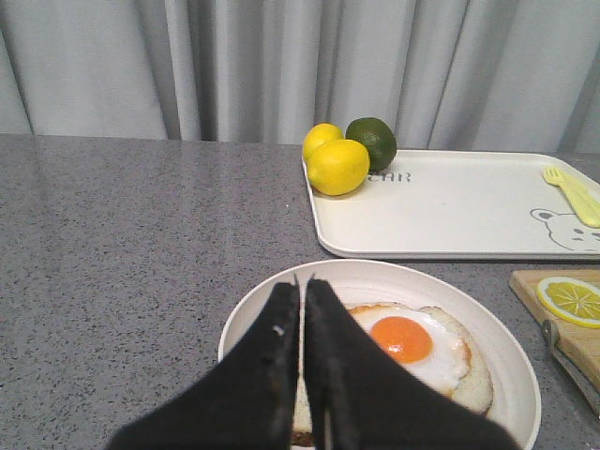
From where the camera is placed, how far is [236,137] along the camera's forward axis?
2.403 ft

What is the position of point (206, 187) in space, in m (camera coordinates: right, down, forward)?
(-0.115, -0.021, 0.562)

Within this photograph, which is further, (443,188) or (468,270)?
(443,188)

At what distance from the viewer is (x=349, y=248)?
1.412 ft

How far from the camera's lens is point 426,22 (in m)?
0.653

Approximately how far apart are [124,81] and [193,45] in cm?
11.1

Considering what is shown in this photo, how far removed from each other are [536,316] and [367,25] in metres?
0.447

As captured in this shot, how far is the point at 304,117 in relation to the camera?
27.59 inches

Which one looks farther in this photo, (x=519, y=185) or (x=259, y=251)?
(x=519, y=185)

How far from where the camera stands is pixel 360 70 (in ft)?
2.224

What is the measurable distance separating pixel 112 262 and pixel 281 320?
0.359 metres

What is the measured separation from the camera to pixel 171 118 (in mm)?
715

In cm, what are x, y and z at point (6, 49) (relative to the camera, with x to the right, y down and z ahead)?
(-40.2, -21.1, 63.1)

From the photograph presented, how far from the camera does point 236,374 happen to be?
7.4cm

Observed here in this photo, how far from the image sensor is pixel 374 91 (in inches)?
26.94

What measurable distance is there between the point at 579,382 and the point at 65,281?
0.395 meters

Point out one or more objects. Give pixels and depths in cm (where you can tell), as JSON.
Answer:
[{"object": "round white dish", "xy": [250, 320]}, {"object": "sandwich", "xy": [413, 347], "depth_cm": 30.4}]

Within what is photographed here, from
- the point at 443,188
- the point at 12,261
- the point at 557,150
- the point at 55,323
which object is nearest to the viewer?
the point at 55,323
